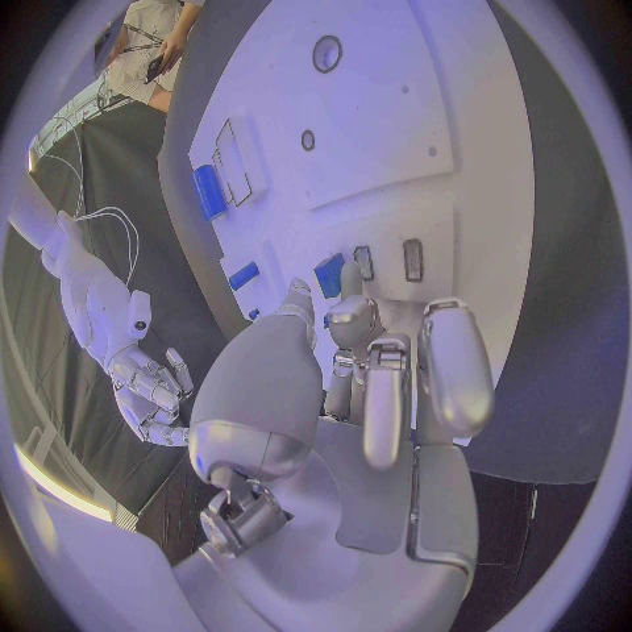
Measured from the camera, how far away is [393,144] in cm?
7.7

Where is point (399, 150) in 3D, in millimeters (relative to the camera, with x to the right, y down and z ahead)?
(45, -75, 77)

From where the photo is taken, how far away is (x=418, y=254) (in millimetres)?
100

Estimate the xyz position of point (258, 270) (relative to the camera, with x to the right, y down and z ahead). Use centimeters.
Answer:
(-7.8, -5.0, 21.9)

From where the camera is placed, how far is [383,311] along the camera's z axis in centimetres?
14.9

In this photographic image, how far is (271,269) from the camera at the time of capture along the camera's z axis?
20.5cm

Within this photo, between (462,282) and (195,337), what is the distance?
4.329 ft

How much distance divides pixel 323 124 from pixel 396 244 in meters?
0.082

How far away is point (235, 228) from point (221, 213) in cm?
2.7

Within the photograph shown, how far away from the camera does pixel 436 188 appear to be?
0.079 meters

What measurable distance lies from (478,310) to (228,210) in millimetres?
293

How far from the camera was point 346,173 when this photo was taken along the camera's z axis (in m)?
0.102

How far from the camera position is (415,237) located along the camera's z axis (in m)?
0.097

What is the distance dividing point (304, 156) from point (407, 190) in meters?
0.077

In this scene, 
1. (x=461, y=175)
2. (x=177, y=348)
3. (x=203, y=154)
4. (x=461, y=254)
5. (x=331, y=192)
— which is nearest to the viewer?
(x=461, y=175)

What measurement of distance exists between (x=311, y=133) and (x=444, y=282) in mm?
122

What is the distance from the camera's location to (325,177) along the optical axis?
0.368ft

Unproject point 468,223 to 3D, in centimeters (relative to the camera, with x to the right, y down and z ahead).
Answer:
(8.7, -4.5, 7.7)

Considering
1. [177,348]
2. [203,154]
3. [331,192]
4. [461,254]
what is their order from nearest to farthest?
1. [461,254]
2. [331,192]
3. [203,154]
4. [177,348]

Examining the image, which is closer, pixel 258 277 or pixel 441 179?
pixel 441 179

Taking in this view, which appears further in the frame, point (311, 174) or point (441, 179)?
point (311, 174)

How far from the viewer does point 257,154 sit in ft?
0.452

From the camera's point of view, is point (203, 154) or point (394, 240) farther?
point (203, 154)
